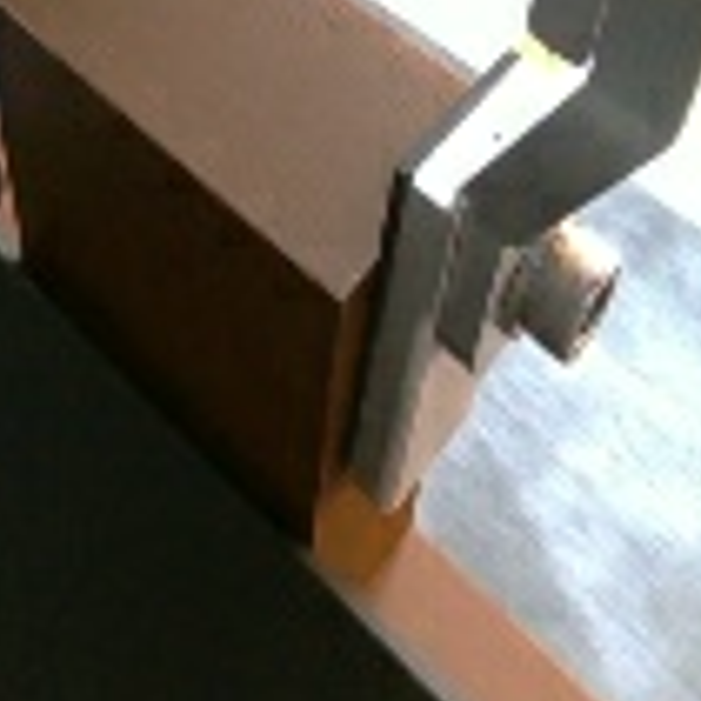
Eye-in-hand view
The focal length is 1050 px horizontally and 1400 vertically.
I'm trying to figure out if the point at (684, 684) or the point at (96, 457) is closer to the camera. Which? Reply in plain English.
Answer:
Of the point at (684, 684) and the point at (96, 457), the camera is closer to the point at (96, 457).
Figure out whether the point at (664, 690) or the point at (690, 310) is nearer the camera. Reply in plain English.
Answer:
In the comparison between the point at (690, 310) and the point at (664, 690), the closer to the camera is the point at (664, 690).
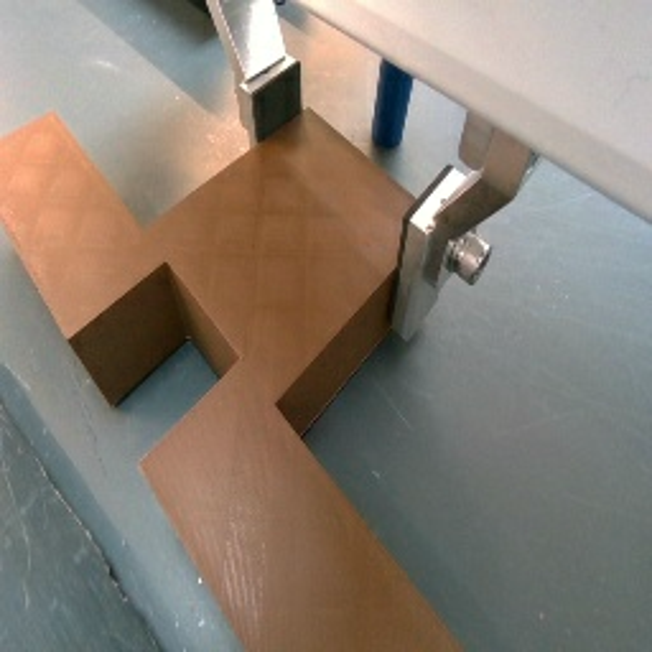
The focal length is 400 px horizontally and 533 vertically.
Figure out whether the point at (62, 574) or the grey worktop at (548, 485) is nearer the camera. Reply in plain English.
Answer:
In the comparison between the grey worktop at (548, 485) and the point at (62, 574), the closer to the camera is the point at (62, 574).
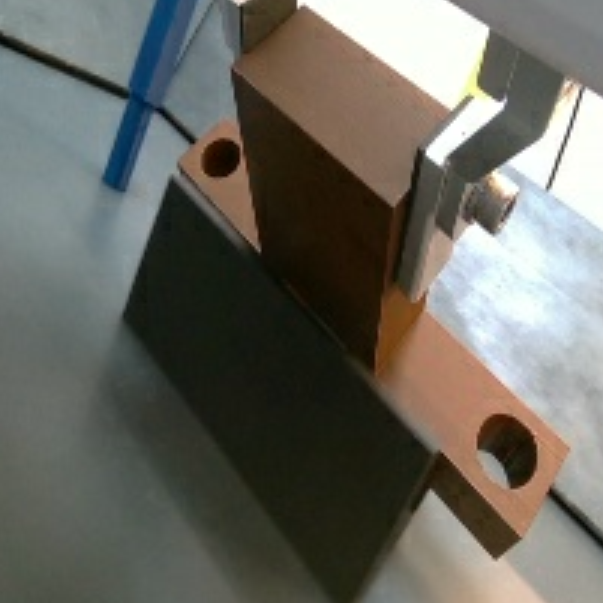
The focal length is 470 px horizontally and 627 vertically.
Figure out whether the dark L-shaped fixture at (277, 430) or the point at (265, 91) is nearer the camera. Reply in plain English.
Answer:
In the comparison between the point at (265, 91) and the dark L-shaped fixture at (277, 430), the closer to the camera is the point at (265, 91).
